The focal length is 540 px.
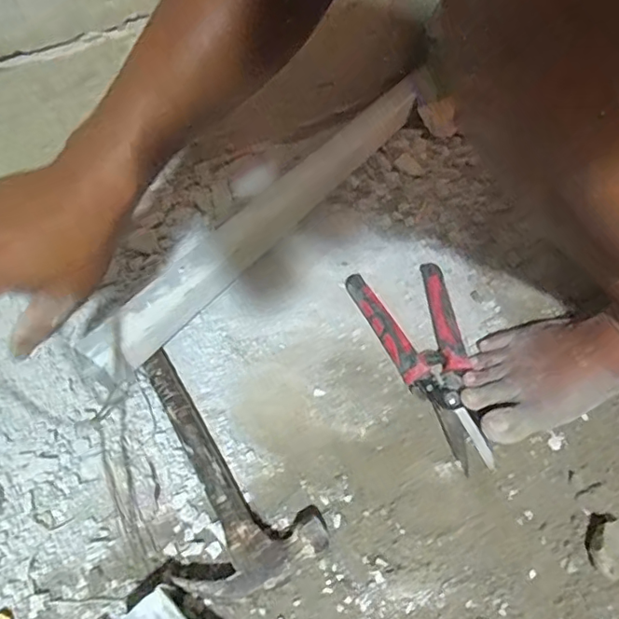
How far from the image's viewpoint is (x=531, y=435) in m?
0.45

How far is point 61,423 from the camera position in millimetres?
442

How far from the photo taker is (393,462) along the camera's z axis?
433 mm

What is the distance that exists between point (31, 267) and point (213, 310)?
0.25 metres

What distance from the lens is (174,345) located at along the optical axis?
19.88 inches

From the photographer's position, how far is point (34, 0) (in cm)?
44.1

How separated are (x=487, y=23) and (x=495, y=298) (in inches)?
15.53

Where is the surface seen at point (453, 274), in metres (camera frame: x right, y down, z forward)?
(0.155, -0.036, 0.582)

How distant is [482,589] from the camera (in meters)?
0.37

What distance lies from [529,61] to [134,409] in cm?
67.0

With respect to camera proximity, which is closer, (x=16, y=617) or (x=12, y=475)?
(x=16, y=617)

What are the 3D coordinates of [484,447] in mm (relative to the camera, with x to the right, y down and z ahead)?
(141, 112, 435)

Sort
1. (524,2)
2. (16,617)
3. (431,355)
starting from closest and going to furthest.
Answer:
(16,617)
(431,355)
(524,2)

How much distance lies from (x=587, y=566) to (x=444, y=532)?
0.329ft

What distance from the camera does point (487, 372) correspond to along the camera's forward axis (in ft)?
1.56

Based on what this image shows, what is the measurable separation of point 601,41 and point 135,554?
79.5cm

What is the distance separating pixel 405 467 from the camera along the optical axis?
43.1 centimetres

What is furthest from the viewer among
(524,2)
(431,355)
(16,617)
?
(524,2)

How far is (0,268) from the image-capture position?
27.5 centimetres

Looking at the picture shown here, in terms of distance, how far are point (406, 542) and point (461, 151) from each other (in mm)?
544

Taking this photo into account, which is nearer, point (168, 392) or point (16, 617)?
point (16, 617)

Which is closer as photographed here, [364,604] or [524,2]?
[364,604]

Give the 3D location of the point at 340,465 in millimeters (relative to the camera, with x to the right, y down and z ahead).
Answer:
(25, 126, 428)
